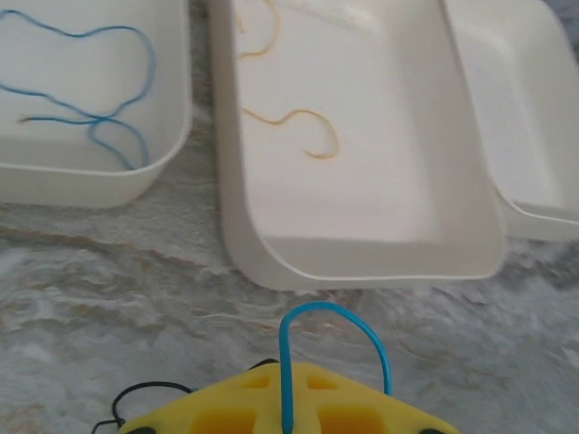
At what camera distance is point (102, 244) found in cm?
29.1

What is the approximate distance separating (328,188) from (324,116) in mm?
82

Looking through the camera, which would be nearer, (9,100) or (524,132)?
(9,100)

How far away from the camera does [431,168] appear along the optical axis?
456 millimetres

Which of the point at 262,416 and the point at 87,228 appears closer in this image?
the point at 262,416

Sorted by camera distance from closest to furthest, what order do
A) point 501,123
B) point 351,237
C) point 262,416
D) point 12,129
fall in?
point 262,416 < point 12,129 < point 351,237 < point 501,123

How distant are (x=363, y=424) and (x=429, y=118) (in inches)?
17.44

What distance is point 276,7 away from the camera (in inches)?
18.06

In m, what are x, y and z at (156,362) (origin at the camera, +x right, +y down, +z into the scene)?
(-0.091, 0.099, 0.279)

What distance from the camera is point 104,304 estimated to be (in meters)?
0.277

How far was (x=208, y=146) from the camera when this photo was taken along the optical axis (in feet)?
1.181

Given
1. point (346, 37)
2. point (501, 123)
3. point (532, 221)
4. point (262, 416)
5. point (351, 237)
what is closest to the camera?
point (262, 416)

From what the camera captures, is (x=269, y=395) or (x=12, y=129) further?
(x=12, y=129)

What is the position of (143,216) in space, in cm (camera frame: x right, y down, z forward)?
(-11.0, 0.0, 31.2)

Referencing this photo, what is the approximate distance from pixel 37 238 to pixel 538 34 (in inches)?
27.91

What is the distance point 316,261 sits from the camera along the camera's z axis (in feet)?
1.187

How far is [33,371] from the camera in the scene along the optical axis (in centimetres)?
24.5

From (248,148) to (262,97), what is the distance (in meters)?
0.062

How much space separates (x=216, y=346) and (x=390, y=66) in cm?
38.7

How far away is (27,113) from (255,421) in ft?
1.018

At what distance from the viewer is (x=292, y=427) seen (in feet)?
0.208

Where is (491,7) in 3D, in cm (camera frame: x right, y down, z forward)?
(29.1, -30.2, 61.3)

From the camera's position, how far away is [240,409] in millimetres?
70
